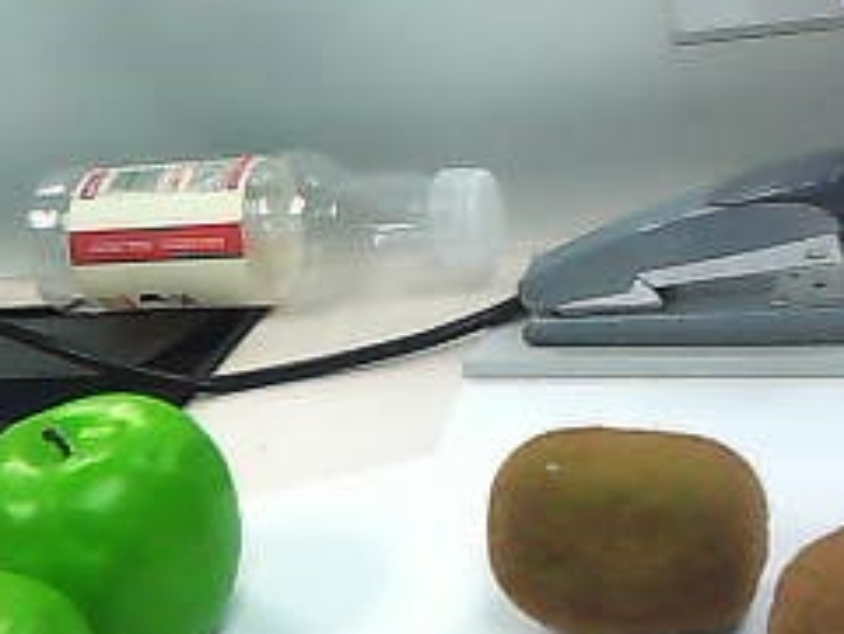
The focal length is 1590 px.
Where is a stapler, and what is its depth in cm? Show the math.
Position in the image: (744, 264)
Opposite edges: (725, 183), (729, 344)
Apparent size = √((729 - 725)² + (344 - 183)²) = 161 px
Actual size ≈ 5.4 cm
Distance = focal length × actual size / apparent size = 1590 × 5.4 / 161 = 53.3 cm
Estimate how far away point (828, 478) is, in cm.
46.0
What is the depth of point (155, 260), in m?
0.662
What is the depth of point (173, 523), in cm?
43.6
